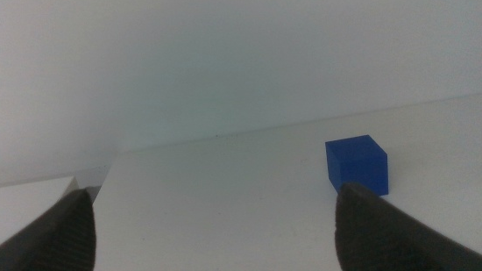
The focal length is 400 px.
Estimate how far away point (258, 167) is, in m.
0.550
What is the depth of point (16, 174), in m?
0.712
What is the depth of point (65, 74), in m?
0.639
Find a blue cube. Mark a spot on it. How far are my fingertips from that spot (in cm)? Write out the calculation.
Where the fingertips would meet: pixel (219, 210), depth ≈ 11.9 cm
Blue cube: pixel (357, 164), depth ≈ 42.7 cm
Ahead = object depth - fingertip depth = 42.7 - 11.9 = 30.8 cm
Right of the fingertips ≈ 15.7 cm
Down from the fingertips ≈ 2.4 cm
Distance = √(ahead² + right² + down²) = √(30.8² + 15.7² + 2.4²) = 34.7 cm
